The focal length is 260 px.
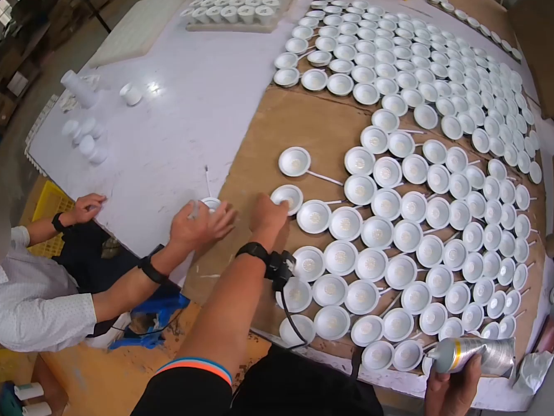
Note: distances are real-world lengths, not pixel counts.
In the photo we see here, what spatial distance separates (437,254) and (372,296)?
18.5cm

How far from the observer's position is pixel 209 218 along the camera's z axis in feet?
1.677

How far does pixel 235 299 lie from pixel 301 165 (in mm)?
364

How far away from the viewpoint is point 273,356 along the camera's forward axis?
0.672m

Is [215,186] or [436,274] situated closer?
[436,274]

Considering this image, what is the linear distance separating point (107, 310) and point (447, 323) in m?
0.746

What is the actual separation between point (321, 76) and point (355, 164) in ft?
0.915

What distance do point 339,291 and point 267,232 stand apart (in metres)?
0.202

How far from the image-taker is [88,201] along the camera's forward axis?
0.585 metres

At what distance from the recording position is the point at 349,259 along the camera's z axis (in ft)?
1.666

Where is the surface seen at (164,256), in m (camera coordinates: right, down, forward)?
(-0.226, 0.098, 0.473)

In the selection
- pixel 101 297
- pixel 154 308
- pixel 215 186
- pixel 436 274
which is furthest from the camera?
pixel 154 308

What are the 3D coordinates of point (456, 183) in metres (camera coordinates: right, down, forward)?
(0.465, -0.060, 0.532)

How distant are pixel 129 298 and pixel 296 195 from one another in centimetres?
42.4

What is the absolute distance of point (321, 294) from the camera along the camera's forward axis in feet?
1.644

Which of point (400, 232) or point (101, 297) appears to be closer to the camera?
point (101, 297)

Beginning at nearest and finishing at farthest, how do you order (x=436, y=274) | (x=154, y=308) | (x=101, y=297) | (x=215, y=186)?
(x=101, y=297)
(x=436, y=274)
(x=215, y=186)
(x=154, y=308)

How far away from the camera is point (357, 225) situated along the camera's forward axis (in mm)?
527

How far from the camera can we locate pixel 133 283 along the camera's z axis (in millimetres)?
439

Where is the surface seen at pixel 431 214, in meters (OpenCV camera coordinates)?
(0.368, 0.017, 0.524)

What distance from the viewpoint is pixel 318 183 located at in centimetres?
58.2

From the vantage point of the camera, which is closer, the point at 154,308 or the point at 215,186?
the point at 215,186

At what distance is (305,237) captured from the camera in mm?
550
